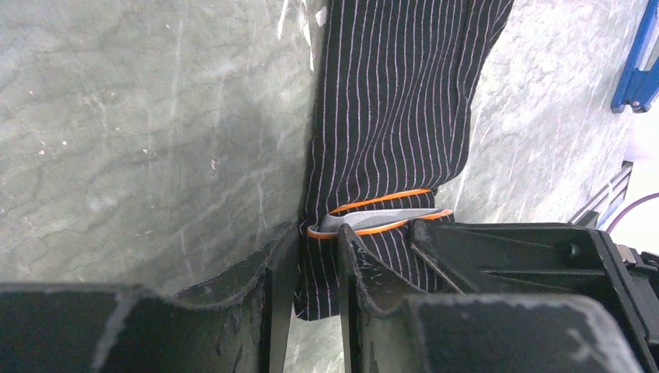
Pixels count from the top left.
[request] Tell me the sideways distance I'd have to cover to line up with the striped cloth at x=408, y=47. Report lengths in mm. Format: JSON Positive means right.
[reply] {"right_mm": 43}
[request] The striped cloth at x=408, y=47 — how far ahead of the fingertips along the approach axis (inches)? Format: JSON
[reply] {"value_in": 2.8}
